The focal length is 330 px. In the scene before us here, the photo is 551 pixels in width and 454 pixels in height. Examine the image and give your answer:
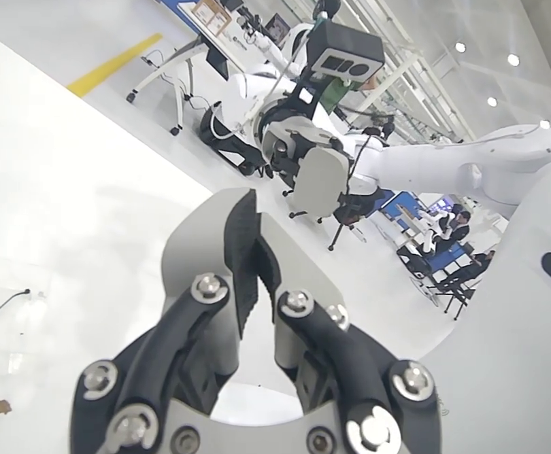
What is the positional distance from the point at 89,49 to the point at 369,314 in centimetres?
320.1

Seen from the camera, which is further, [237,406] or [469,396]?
[237,406]

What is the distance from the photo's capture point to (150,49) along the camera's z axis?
325.9cm

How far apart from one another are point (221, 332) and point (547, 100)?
715.3 cm

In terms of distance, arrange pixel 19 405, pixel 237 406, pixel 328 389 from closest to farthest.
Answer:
pixel 328 389 → pixel 19 405 → pixel 237 406

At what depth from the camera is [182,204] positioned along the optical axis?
0.659 metres

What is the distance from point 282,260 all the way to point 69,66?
8.170ft

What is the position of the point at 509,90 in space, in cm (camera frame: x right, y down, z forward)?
(384.5, -225.5, 533.1)

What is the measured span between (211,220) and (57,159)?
1.599 feet

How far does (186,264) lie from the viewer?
3.93 inches

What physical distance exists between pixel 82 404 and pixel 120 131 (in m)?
0.697

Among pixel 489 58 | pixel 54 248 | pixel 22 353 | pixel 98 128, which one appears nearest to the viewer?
pixel 22 353

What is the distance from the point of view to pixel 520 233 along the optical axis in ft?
1.304

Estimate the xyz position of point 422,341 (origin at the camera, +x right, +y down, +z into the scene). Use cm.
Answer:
(151.9, 119.1, 349.1)

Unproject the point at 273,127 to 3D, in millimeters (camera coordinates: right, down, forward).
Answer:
(-1, -99, 321)

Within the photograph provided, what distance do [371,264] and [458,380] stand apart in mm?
3747

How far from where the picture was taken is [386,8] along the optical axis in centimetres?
513.5

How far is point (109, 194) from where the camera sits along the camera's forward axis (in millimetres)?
510

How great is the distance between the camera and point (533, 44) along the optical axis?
4704 mm

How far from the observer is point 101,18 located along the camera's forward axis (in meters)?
2.888

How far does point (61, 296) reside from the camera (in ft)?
1.121

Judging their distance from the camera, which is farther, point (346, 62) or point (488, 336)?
point (488, 336)

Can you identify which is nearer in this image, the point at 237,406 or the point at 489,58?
the point at 237,406
